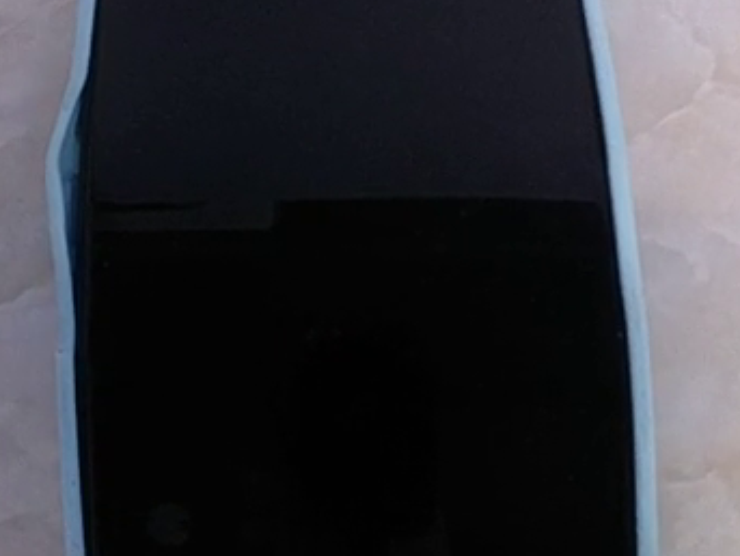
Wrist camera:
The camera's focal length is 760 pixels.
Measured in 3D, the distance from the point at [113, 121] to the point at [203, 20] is 19 millimetres.
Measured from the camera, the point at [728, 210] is 108 millimetres away.
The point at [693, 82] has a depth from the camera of 112 millimetres.
